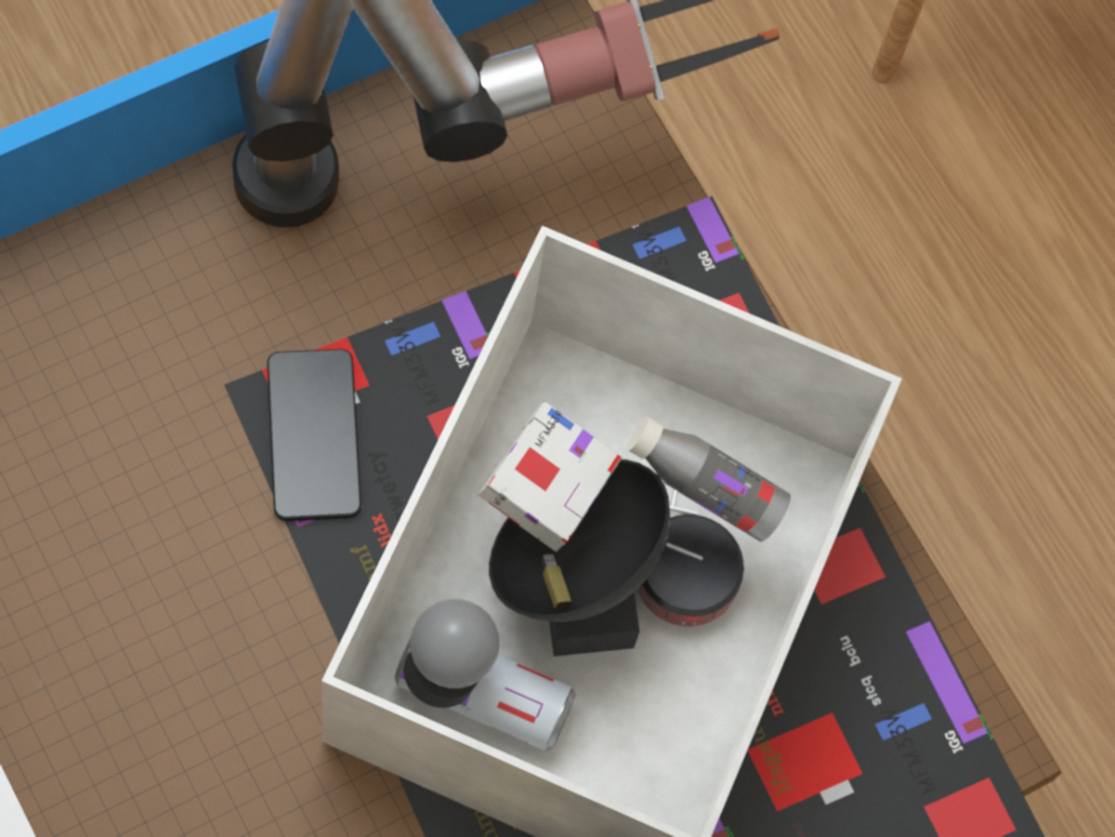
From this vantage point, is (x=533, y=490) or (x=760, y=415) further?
(x=760, y=415)

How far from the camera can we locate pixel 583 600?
213.6cm

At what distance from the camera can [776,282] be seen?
3.15 m

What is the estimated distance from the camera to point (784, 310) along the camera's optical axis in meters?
3.14

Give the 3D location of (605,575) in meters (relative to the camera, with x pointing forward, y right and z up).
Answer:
(2.144, 0.037, -0.120)

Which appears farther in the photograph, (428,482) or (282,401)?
(282,401)

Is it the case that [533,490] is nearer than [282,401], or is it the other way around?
[533,490]

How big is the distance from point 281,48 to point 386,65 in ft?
0.94

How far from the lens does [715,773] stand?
2177 mm

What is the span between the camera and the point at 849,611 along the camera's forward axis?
7.342 ft

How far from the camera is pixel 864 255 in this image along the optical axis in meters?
3.17

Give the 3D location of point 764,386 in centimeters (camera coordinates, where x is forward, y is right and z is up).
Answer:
(223.1, 16.5, 2.6)

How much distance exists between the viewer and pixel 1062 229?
3201 millimetres

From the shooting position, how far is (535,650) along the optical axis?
220.3cm

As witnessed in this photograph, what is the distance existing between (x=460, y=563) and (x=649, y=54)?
0.43 metres

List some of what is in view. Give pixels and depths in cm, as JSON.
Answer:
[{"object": "bottle", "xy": [712, 479], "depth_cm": 211.4}, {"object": "ball", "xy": [454, 643], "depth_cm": 205.3}]

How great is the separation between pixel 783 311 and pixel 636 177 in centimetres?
79.6

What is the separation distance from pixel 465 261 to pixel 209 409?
24.9cm
